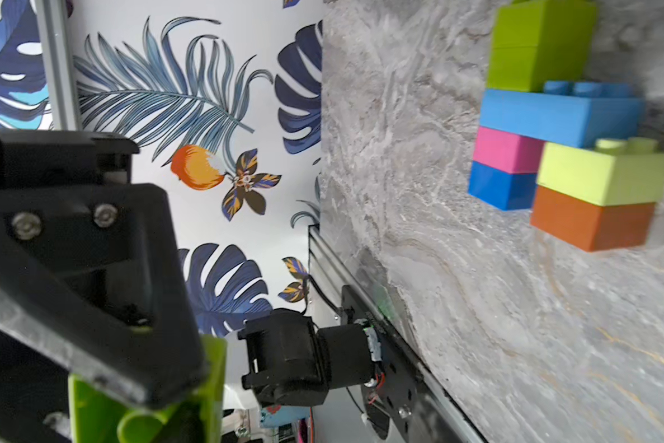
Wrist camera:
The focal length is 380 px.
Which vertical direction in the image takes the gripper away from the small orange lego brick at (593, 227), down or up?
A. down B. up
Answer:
A
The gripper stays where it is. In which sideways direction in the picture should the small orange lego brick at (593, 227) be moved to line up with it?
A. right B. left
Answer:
B
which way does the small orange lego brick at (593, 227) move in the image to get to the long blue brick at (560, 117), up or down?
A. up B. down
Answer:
A
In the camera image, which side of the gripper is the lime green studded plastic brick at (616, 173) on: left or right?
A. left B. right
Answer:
B
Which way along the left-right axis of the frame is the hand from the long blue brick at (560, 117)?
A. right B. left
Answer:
B
